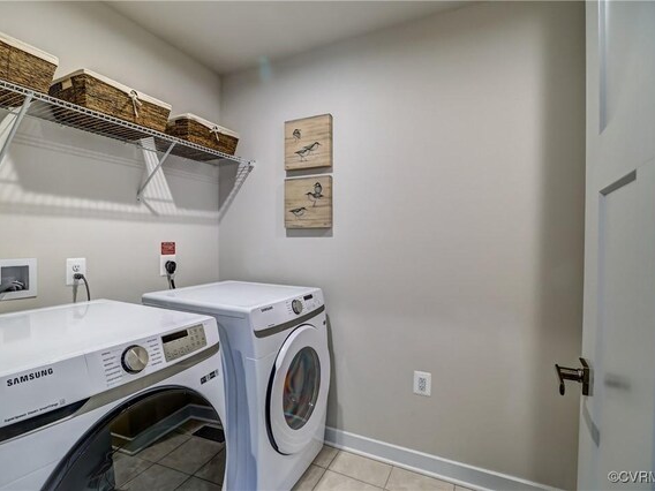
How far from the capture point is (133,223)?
170cm

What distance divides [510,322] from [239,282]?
1501 mm

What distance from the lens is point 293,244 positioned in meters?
2.06

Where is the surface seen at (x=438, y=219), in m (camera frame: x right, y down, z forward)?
(0.57, -0.13, 1.72)

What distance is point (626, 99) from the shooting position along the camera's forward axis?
26.6 inches

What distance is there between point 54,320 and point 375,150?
5.32 feet

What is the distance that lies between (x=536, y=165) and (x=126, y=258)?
6.75ft

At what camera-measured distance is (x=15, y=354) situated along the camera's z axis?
0.70m

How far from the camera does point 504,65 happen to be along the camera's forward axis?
1591mm

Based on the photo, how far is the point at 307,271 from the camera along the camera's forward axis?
2019 mm

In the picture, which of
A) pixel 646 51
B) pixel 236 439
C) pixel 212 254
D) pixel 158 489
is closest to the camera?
pixel 646 51

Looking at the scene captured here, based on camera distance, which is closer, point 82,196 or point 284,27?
point 82,196

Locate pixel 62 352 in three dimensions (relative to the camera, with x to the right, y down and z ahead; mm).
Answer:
(-609, 245, 720)

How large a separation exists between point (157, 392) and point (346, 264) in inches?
48.4

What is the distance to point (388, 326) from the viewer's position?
1.83 metres

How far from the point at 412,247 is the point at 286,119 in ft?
3.66

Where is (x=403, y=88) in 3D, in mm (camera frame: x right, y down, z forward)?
(403, -850, 1787)

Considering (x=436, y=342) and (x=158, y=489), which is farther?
(x=436, y=342)

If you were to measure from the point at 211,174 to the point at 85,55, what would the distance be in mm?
918

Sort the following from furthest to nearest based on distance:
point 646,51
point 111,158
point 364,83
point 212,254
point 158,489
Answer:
point 212,254 > point 364,83 > point 111,158 > point 158,489 > point 646,51

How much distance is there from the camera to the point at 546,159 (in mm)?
1527

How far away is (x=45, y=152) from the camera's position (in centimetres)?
133

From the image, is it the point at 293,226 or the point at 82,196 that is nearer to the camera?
the point at 82,196
